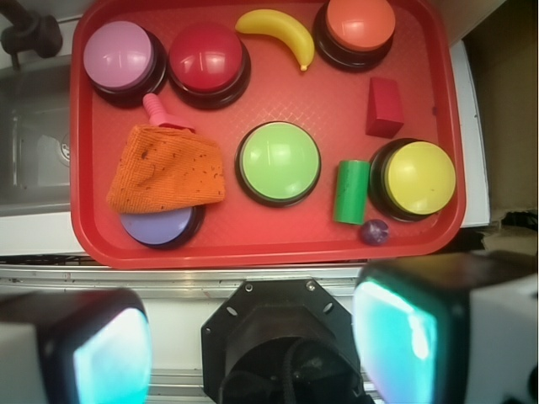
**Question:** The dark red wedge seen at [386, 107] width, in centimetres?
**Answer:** 3 centimetres.

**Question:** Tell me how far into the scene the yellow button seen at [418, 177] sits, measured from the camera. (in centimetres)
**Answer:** 26 centimetres.

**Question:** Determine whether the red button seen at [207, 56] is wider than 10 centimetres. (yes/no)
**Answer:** No.

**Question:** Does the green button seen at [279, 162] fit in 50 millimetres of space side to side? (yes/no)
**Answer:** No.

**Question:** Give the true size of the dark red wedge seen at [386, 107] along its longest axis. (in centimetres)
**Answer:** 6 centimetres.

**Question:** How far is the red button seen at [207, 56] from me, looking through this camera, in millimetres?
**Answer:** 256 millimetres.

